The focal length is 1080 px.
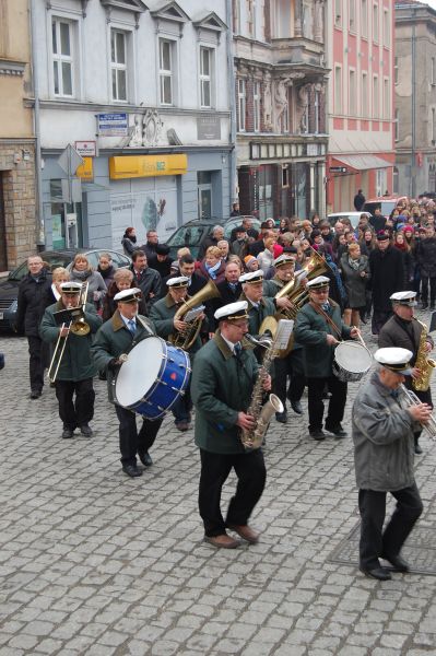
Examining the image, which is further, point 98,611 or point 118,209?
point 118,209

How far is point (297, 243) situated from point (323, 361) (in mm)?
5397

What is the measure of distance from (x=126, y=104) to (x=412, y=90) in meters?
42.5

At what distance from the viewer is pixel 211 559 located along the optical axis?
7.76 meters

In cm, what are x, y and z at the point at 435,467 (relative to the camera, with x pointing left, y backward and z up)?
(-200, -995, -128)

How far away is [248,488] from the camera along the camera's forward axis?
787 cm

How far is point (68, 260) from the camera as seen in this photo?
19.0 metres

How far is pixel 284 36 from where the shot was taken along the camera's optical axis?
41844 mm

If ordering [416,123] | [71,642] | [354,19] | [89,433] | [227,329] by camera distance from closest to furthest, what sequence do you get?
[71,642]
[227,329]
[89,433]
[354,19]
[416,123]

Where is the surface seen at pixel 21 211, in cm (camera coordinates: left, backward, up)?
(439, -2416, 260)

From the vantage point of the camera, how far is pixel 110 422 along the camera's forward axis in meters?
12.1

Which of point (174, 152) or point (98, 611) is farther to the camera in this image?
point (174, 152)

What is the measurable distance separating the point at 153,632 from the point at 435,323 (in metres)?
4.43

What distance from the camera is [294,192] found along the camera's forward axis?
43156 millimetres

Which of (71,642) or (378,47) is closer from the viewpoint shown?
(71,642)

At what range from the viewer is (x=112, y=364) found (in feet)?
31.5

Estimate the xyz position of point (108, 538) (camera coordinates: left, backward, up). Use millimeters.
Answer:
(831, -8227, -1600)

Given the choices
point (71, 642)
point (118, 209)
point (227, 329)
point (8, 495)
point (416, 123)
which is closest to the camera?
point (71, 642)

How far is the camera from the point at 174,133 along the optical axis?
31.2 meters

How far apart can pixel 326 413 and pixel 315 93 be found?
3456 cm

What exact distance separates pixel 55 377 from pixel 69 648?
5.11m

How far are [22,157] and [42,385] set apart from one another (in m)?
11.6

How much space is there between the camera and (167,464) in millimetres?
10281
